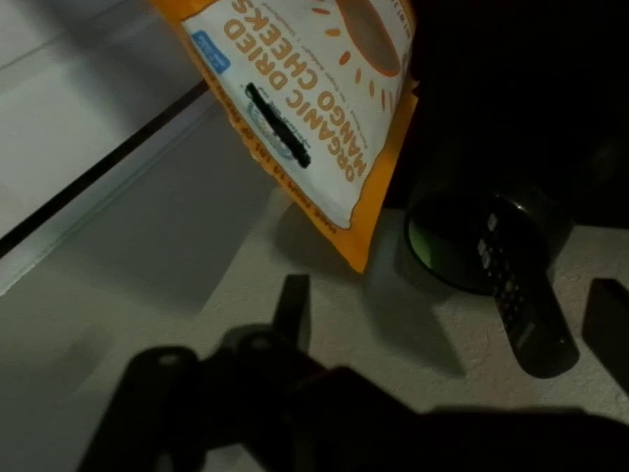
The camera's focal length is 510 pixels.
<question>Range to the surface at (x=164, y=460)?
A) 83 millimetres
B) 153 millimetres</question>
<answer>A) 83 millimetres</answer>
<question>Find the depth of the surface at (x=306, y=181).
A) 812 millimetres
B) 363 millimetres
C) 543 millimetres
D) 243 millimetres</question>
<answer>D) 243 millimetres</answer>
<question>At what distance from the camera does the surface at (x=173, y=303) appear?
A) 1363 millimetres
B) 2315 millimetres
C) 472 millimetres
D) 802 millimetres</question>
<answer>C) 472 millimetres</answer>
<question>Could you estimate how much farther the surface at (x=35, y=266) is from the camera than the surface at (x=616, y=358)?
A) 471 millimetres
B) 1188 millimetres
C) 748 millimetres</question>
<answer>A) 471 millimetres</answer>
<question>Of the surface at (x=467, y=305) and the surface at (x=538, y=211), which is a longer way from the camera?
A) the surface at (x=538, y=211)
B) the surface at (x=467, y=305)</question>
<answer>B) the surface at (x=467, y=305)</answer>
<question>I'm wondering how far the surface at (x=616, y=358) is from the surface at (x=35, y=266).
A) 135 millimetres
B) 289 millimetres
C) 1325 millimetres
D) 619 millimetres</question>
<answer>D) 619 millimetres</answer>
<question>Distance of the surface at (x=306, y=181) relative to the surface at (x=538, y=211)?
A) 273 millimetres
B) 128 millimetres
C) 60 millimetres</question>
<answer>B) 128 millimetres</answer>
